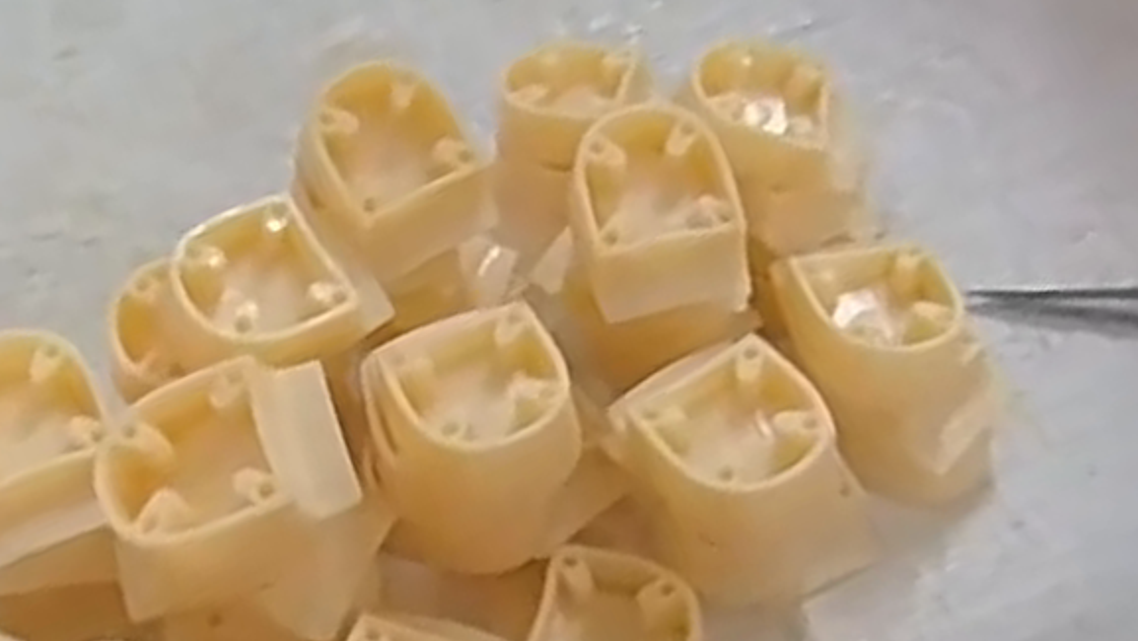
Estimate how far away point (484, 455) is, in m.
0.374
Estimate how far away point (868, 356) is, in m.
0.432
